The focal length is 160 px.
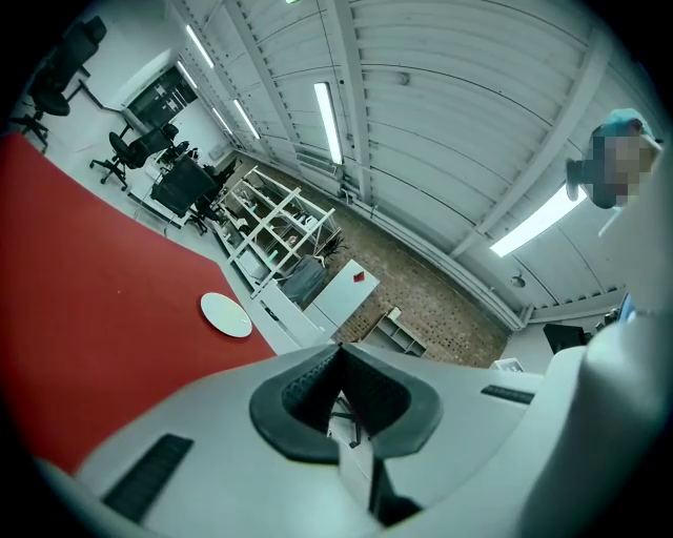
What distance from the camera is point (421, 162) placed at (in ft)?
5.433

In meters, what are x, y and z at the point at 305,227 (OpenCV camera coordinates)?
(-0.513, -0.691, 2.570)

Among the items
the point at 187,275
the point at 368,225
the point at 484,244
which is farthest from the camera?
the point at 368,225

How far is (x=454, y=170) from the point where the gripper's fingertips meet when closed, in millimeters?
2227

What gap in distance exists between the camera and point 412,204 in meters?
2.343

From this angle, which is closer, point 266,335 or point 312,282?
point 266,335

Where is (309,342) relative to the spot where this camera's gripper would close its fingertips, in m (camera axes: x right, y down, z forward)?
(-0.127, 0.274, 0.557)

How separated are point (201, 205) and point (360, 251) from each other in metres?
3.066

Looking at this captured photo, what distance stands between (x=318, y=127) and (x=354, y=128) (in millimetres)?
1044

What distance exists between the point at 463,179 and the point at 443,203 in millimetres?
500

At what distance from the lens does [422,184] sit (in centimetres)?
191.5

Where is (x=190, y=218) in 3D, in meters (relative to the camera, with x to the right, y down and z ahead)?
(-2.679, -0.940, 2.249)

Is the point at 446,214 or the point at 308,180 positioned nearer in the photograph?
the point at 446,214

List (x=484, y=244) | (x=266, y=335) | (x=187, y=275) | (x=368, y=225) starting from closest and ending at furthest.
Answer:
(x=187, y=275), (x=266, y=335), (x=484, y=244), (x=368, y=225)

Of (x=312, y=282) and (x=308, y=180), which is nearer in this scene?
(x=312, y=282)

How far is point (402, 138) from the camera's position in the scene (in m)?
1.548

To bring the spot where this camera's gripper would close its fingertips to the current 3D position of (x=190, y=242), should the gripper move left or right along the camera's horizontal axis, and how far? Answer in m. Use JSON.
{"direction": "left", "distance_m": 2.329}

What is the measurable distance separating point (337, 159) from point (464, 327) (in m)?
3.510

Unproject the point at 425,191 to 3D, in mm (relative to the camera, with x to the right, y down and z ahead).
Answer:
(1277, -1110, 1978)

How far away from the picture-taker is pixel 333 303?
6.986 ft

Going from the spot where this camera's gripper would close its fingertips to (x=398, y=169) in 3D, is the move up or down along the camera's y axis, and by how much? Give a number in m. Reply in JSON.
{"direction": "up", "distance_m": 1.501}

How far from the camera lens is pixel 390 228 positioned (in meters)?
2.749

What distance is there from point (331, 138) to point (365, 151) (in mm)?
545

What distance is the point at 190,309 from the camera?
28.6 centimetres

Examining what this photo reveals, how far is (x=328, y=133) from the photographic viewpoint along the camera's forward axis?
5.836ft

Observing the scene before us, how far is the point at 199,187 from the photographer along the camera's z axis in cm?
131.5

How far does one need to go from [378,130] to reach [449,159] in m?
0.990
